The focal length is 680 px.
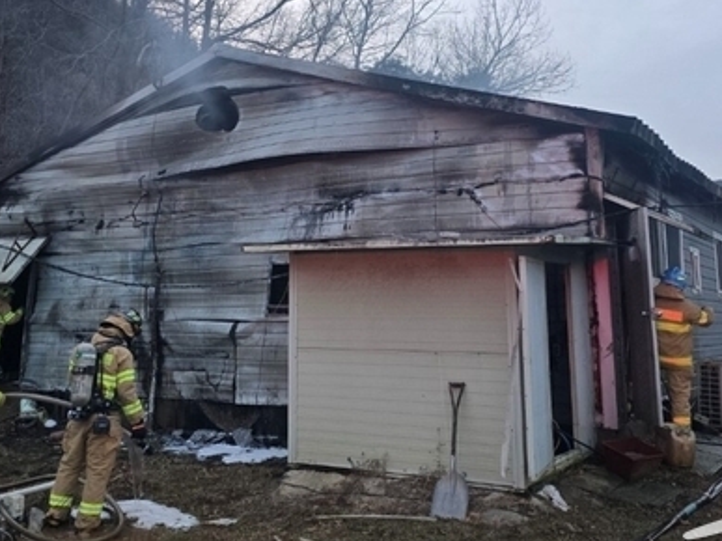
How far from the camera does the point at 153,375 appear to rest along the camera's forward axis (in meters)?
9.41

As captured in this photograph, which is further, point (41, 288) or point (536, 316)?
point (41, 288)

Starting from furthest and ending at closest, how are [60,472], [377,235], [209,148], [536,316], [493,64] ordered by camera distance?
[493,64]
[209,148]
[377,235]
[536,316]
[60,472]

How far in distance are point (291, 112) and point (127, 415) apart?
4.90 meters

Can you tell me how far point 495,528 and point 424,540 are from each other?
645 millimetres

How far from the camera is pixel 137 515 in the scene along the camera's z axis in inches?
234

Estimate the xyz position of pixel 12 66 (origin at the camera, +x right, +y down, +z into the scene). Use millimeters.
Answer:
(-9144, -5354, 17402)

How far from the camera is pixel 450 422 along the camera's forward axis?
6.70 m

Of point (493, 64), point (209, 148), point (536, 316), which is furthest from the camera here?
point (493, 64)

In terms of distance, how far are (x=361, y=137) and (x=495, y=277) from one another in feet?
9.32

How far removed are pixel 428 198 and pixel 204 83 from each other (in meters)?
4.04

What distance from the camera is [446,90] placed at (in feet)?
25.5

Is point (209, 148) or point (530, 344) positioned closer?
point (530, 344)

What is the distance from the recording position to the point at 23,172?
1106cm

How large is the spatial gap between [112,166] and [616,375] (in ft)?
25.4

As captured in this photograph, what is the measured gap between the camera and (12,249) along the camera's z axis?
34.8ft

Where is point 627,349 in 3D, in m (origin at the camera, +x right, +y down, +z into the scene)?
(3.16, 0.94, 8.20)

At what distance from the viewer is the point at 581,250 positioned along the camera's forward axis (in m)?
8.01

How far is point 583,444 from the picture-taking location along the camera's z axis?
24.8ft

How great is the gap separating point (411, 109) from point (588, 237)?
2696 millimetres

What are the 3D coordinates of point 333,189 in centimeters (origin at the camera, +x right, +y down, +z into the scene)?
(-36, -104, 865)

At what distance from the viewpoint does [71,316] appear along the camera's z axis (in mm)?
10284
